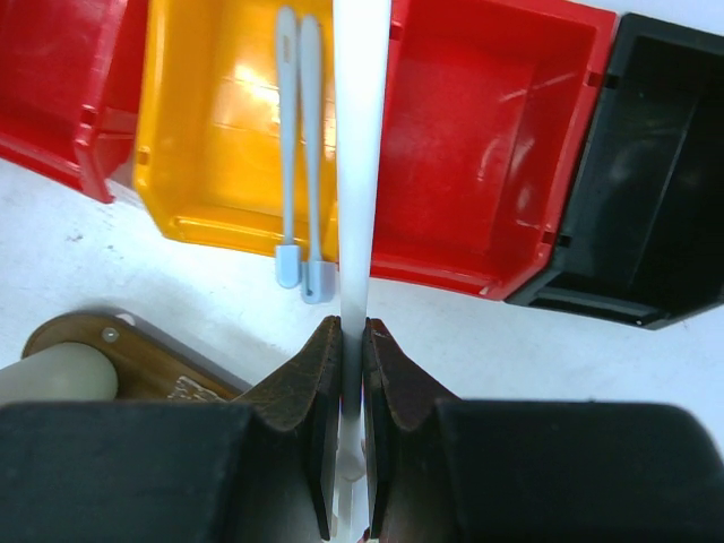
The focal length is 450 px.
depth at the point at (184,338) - 35 cm
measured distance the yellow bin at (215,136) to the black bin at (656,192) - 33 cm
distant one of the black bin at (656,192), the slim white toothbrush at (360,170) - the black bin
